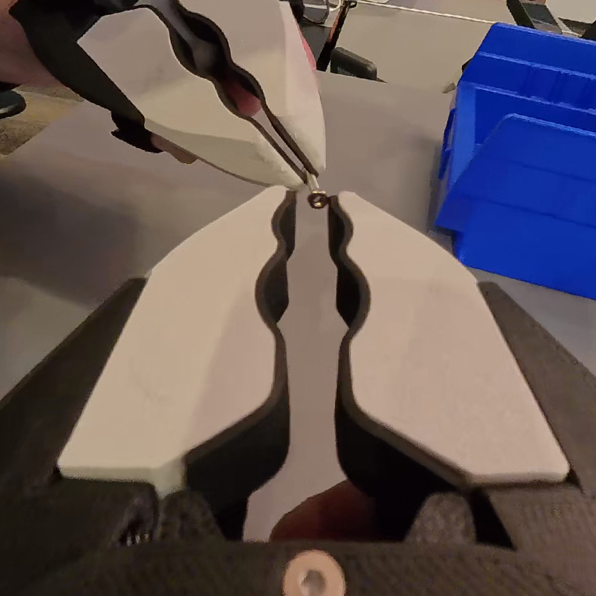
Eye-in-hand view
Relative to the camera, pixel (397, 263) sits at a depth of 9.9 centimeters.
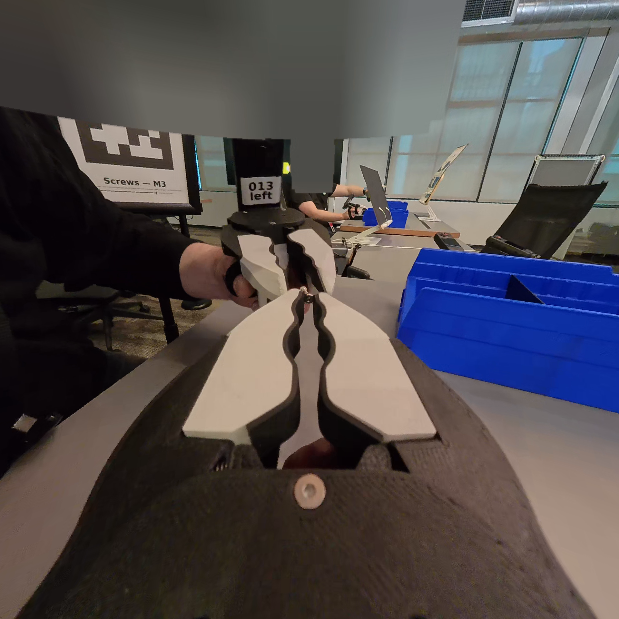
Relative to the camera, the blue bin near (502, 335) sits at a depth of 25.4 centimeters.
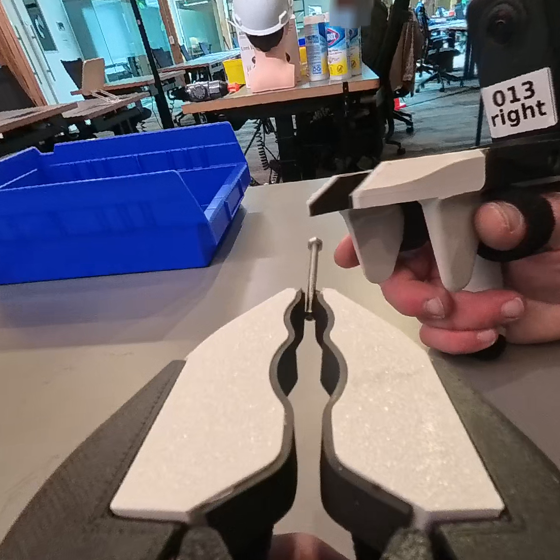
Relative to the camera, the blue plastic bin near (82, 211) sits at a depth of 40.0 centimeters.
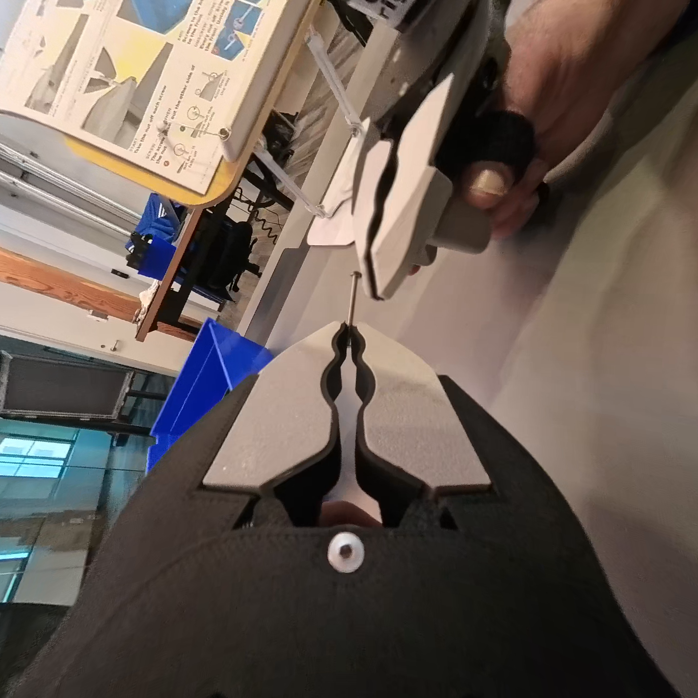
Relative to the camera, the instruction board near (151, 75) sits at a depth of 32.8 centimeters.
